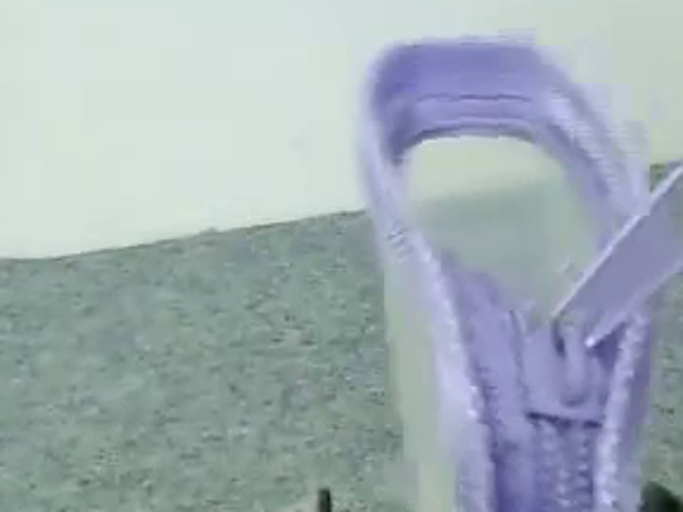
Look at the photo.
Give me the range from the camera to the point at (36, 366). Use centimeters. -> 47.5 centimeters
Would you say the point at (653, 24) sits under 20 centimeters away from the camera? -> nope
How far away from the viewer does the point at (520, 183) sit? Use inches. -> 22.5 inches
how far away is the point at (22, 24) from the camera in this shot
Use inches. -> 19.5 inches
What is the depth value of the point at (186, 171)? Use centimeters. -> 54.3 centimeters
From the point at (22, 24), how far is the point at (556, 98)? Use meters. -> 0.357 meters
